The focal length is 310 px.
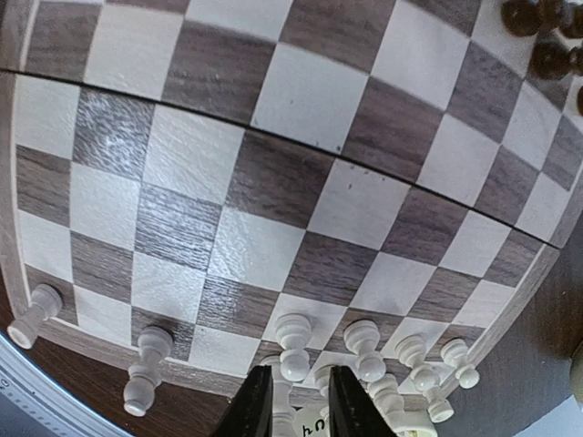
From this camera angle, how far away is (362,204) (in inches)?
4.27

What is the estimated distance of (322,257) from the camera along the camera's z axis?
0.382 ft

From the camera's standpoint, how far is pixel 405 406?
17.5 centimetres

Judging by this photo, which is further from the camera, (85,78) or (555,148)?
(555,148)

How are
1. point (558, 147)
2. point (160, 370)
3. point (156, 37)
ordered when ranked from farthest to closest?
1. point (160, 370)
2. point (558, 147)
3. point (156, 37)

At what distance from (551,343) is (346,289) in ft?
0.885

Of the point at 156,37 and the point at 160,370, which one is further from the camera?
the point at 160,370

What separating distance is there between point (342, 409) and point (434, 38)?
11.7cm

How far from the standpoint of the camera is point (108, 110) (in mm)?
87

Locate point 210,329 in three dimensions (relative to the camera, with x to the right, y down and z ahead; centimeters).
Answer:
(-3.8, 5.1, 12.9)

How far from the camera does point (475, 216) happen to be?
0.115m

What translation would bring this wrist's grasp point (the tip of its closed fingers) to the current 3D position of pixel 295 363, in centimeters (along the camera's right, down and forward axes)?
(-0.2, 0.1, 1.6)

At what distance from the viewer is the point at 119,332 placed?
128mm

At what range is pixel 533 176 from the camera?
0.109m

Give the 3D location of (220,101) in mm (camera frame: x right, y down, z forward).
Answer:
(-23, -36, 90)

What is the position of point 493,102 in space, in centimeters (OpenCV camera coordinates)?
(7.5, -4.3, 9.5)

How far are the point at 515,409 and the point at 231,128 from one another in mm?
447

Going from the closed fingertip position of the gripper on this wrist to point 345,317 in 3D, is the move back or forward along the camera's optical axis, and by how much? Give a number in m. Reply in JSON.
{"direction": "forward", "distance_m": 0.039}

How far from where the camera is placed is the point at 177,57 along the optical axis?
0.083 meters

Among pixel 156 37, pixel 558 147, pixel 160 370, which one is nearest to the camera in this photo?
pixel 156 37

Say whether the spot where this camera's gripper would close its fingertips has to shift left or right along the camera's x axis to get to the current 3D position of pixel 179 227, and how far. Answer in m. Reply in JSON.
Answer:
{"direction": "left", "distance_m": 0.044}

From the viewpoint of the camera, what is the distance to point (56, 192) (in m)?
0.096

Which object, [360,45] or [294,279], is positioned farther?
[294,279]

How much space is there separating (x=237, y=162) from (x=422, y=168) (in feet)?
0.212

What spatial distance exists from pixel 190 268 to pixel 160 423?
0.199 metres

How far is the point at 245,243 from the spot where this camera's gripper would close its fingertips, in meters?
0.053

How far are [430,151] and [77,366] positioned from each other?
10.33 inches
